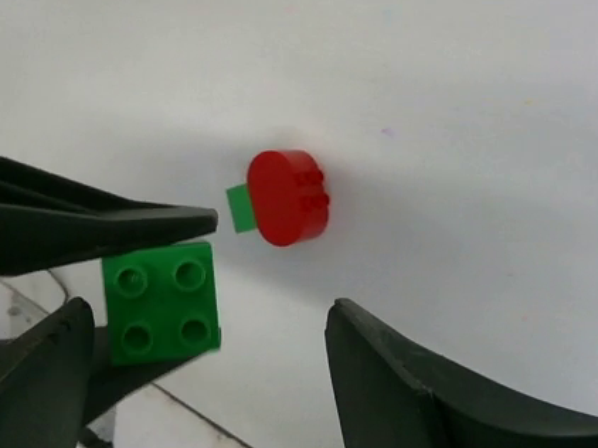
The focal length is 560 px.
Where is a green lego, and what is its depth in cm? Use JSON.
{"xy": [160, 289], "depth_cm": 15.1}
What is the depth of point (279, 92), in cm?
38.4
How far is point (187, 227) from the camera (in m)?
0.16
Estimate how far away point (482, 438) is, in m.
0.06
